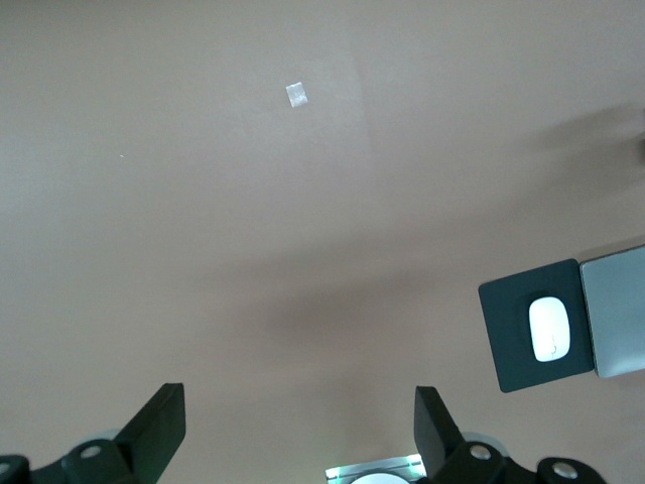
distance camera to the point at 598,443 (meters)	0.695
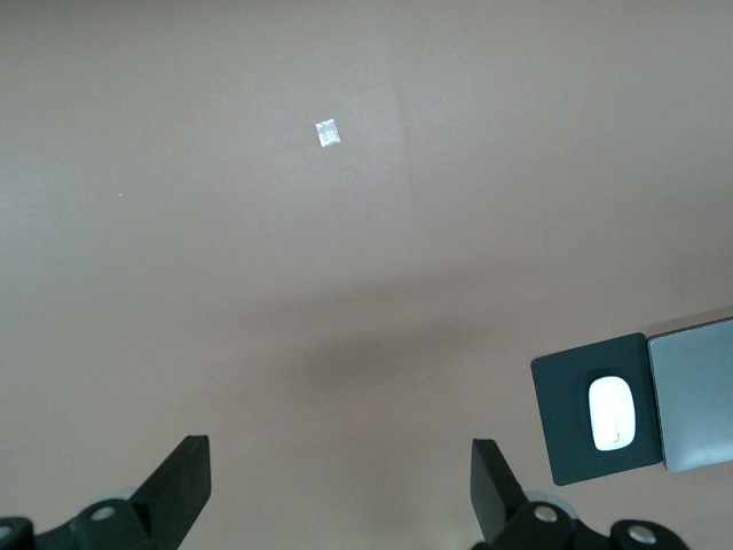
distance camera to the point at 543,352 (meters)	0.615
